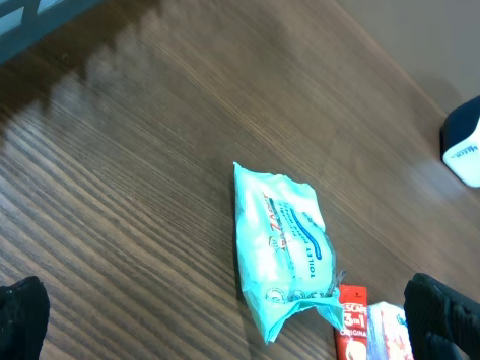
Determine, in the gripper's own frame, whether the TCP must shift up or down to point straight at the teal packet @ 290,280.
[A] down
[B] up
A
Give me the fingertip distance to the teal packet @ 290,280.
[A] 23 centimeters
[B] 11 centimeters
B
